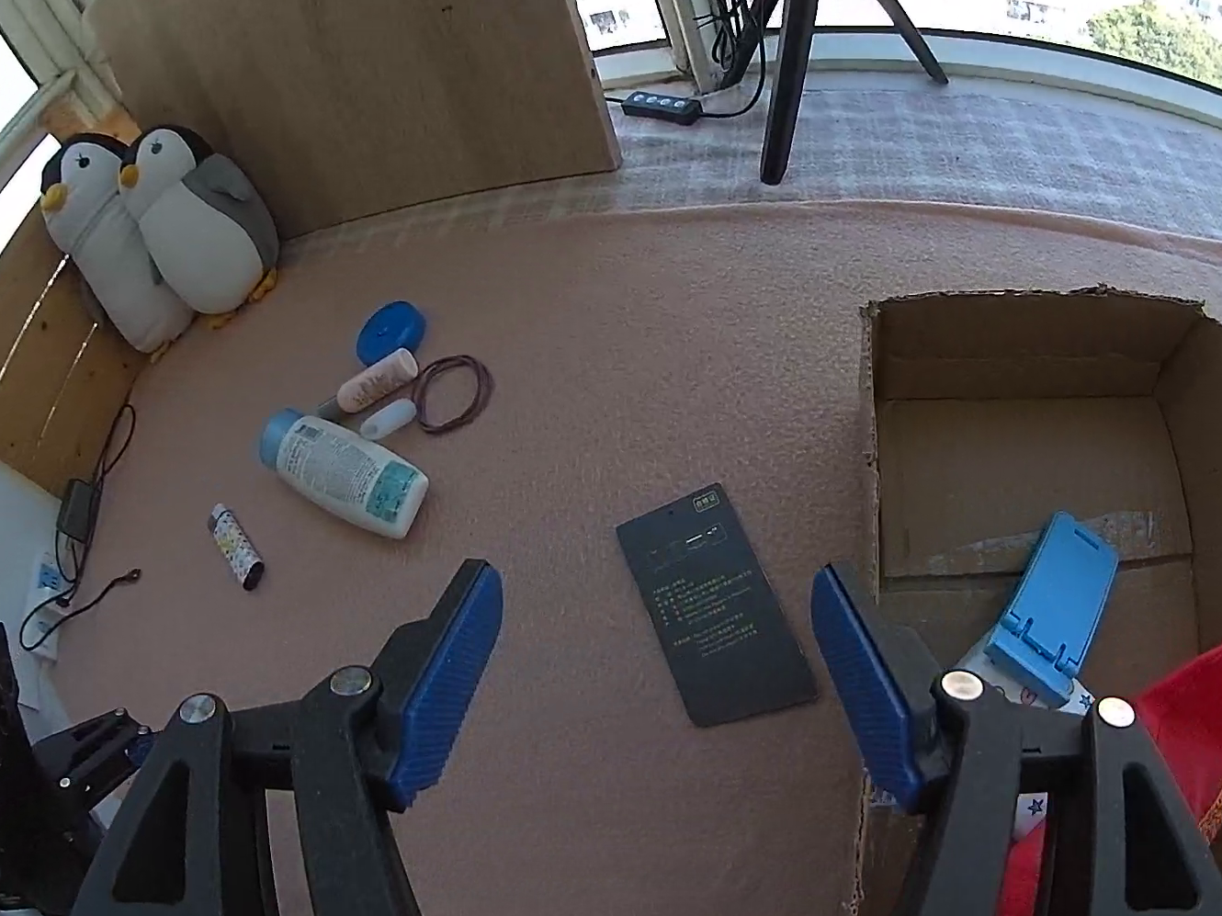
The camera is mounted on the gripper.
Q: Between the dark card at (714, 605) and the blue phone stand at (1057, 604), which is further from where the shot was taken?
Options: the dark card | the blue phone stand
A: the dark card
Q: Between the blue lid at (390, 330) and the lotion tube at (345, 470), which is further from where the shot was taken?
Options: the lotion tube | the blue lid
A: the blue lid
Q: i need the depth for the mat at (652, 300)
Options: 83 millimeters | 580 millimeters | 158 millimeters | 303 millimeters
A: 303 millimeters
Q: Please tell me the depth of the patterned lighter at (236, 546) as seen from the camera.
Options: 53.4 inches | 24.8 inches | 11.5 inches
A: 11.5 inches
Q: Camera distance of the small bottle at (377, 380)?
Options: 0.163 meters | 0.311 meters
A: 0.311 meters
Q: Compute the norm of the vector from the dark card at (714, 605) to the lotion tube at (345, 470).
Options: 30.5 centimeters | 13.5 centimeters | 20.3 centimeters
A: 20.3 centimeters
